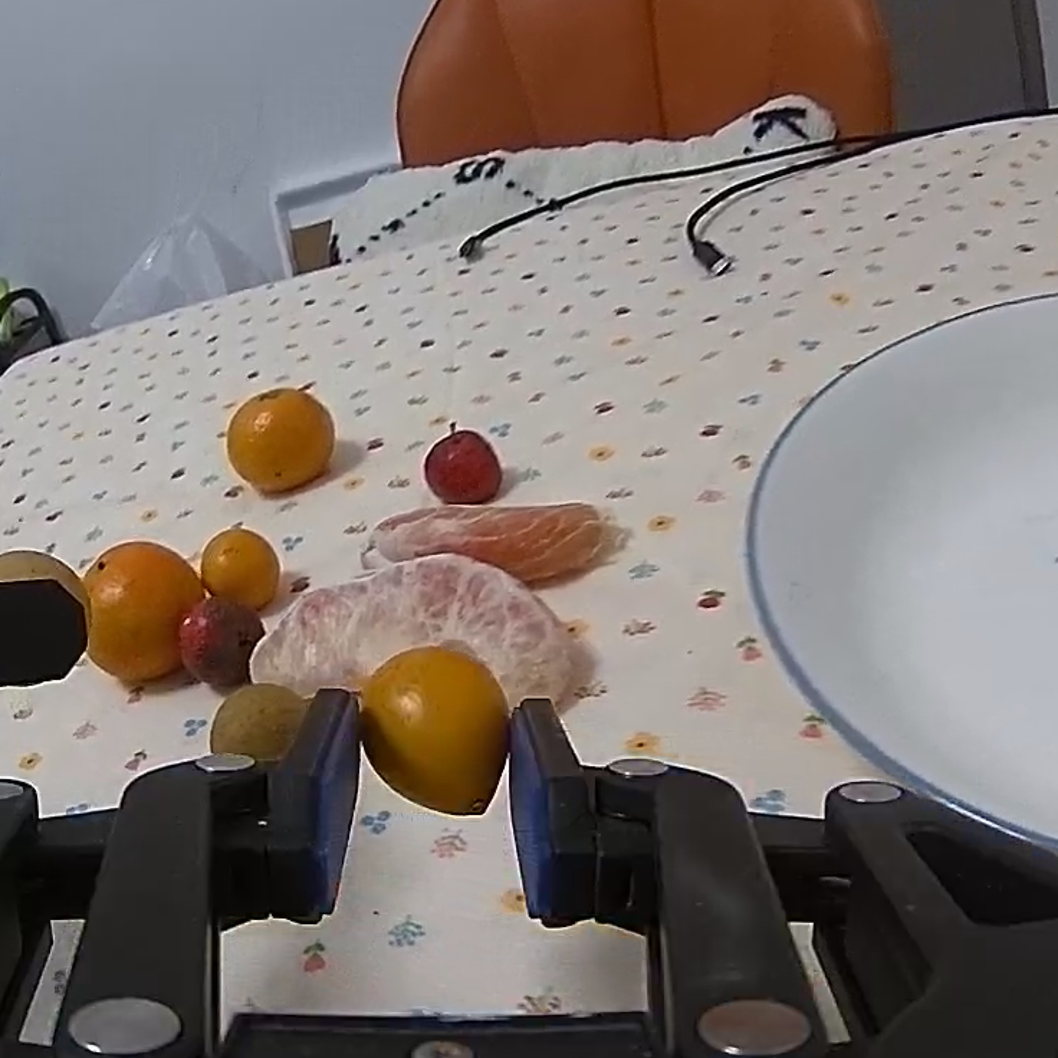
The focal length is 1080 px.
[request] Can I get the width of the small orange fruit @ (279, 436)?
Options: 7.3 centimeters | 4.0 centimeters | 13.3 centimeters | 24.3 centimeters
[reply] 4.0 centimeters
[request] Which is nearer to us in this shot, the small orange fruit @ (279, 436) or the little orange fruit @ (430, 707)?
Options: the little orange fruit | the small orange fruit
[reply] the little orange fruit
